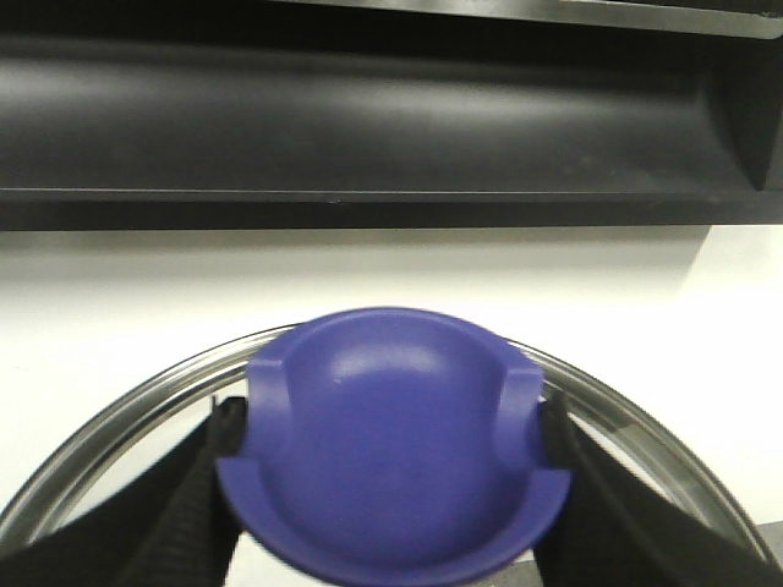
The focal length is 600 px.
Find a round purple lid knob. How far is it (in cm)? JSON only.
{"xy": [389, 467], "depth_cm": 11.2}
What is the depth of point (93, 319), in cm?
38.7
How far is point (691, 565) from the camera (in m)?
0.068
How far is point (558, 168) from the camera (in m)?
0.387
